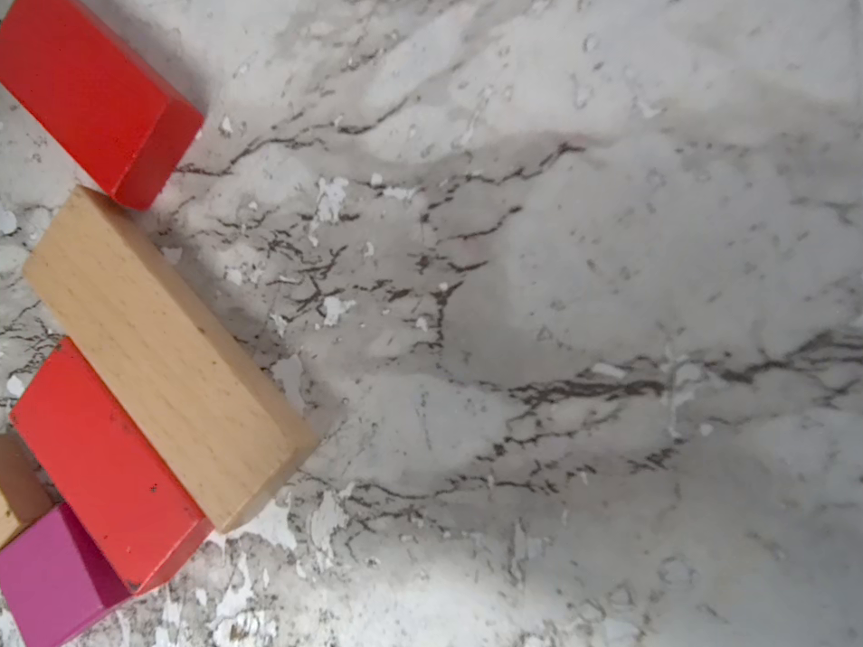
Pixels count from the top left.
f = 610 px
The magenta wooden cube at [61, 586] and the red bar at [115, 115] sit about five inches from each other.
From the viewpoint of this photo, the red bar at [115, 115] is six inches away.
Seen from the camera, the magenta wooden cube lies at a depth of six inches.
